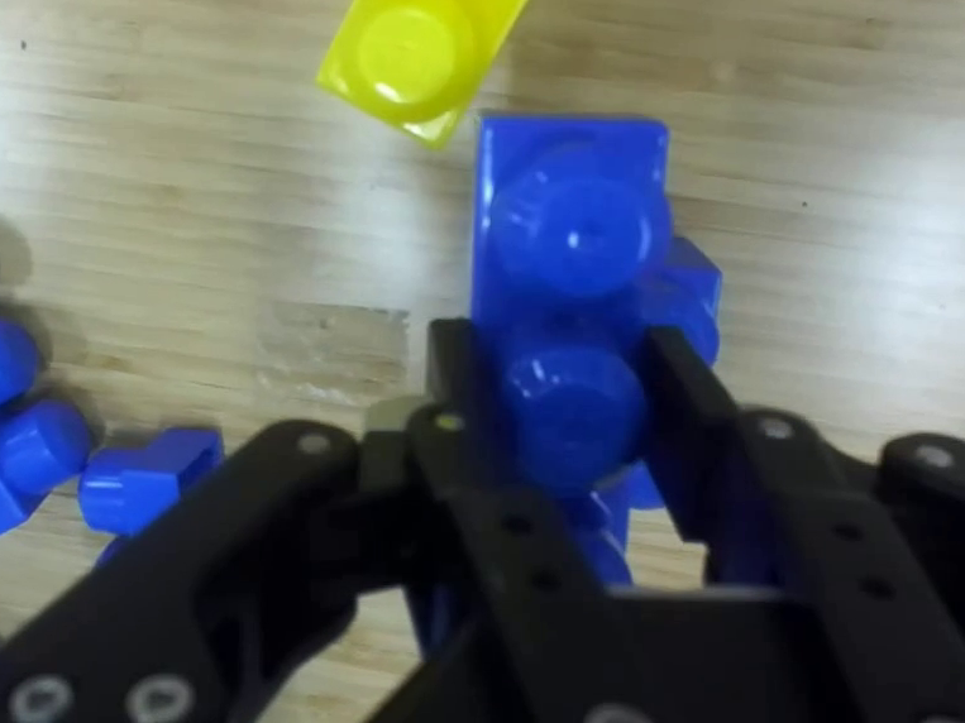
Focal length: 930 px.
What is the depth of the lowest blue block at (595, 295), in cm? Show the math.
Actual size ≈ 6.3 cm
Opposite edges: (591, 489), (599, 117)
Apparent size = sqrt((599 - 591)^2 + (489 - 117)^2) = 372 px
Distance = focal length * actual size / apparent size = 930 * 6.3 / 372 = 15.8 cm
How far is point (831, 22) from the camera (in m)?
0.254
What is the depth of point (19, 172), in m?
0.292
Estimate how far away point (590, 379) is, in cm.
14.9
